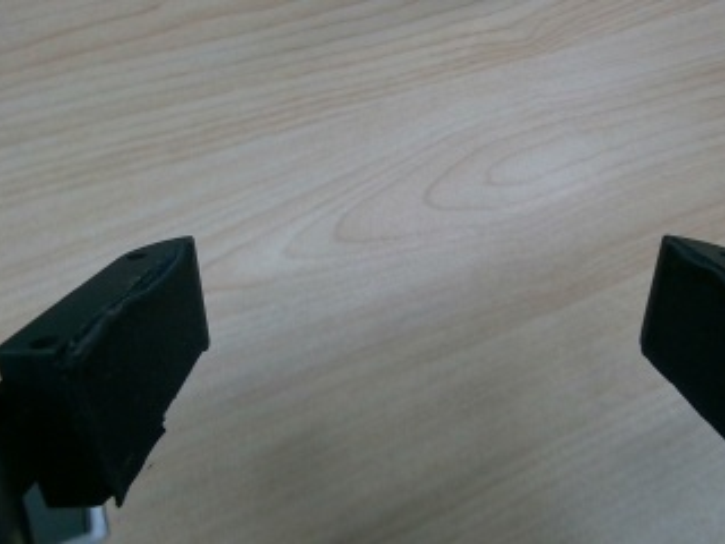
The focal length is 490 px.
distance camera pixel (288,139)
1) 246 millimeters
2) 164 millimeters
2
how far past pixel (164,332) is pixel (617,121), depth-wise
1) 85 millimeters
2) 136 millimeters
1
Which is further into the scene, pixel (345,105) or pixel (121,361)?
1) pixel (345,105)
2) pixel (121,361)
1
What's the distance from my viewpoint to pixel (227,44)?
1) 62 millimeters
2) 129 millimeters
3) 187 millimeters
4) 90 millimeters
3
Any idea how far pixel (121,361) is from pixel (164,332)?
11 millimeters
